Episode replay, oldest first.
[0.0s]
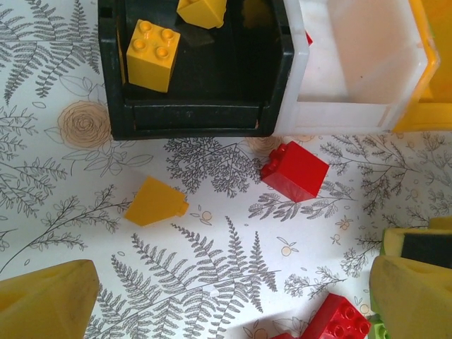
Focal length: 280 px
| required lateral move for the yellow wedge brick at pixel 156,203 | Left. |
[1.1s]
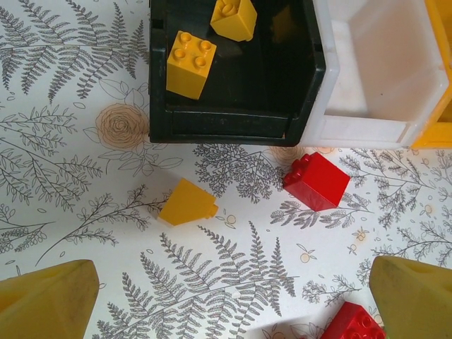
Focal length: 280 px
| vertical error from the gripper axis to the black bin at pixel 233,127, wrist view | Up by 1.0 cm. |
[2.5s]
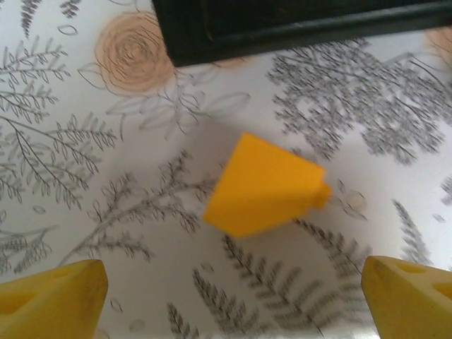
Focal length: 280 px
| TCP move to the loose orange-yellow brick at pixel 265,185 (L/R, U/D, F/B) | Right by 1.0 cm, up by 3.0 cm and forward by 0.6 cm. |
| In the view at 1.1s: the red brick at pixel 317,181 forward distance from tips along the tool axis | 12.8 cm. |
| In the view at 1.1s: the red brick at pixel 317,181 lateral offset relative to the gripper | Right by 7.0 cm. |
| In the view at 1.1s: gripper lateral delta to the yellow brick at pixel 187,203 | Left by 3.0 cm. |
